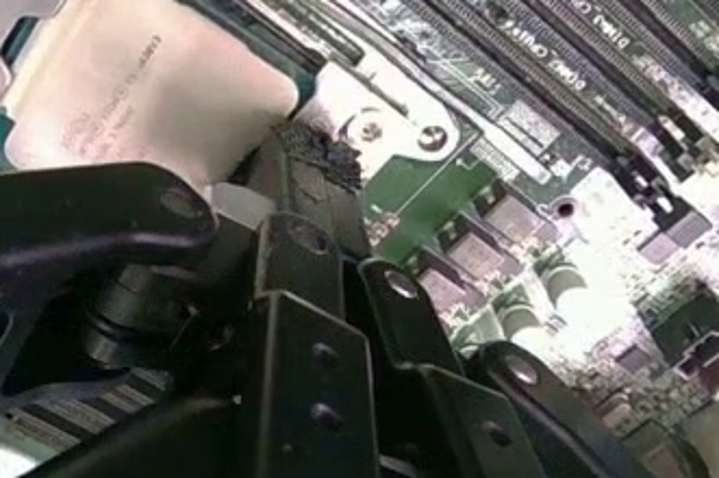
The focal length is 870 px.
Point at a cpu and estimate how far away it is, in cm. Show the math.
Position in the image: (146, 70)
Endpoints: (47, 53), (232, 166)
Apparent size = √((232 − 47)² + (166 − 53)²) = 217 px
Physical size ≈ 3.9 cm
Depth = focal length × physical size ÷ apparent size = 870 × 3.9 ÷ 217 = 15.6 cm
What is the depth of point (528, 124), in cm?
15.9
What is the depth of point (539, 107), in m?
0.16
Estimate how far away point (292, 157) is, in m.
0.15
